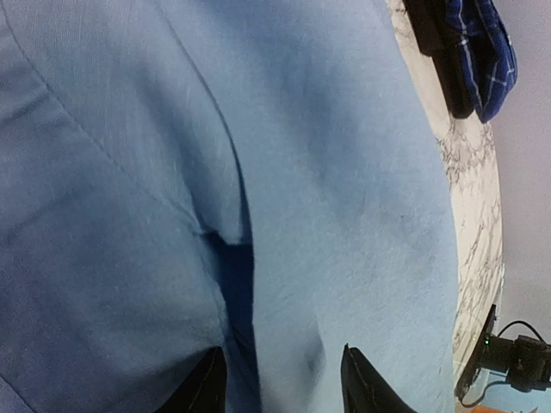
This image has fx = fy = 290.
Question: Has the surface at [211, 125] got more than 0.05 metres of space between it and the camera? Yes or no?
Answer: Yes

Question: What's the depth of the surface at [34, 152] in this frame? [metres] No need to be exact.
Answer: 0.05 metres

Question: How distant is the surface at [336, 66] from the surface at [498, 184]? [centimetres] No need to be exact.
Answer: 47 centimetres

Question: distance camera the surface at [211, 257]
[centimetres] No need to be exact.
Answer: 9 centimetres

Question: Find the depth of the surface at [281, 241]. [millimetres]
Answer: 108 millimetres

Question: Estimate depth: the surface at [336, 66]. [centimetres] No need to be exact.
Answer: 12 centimetres

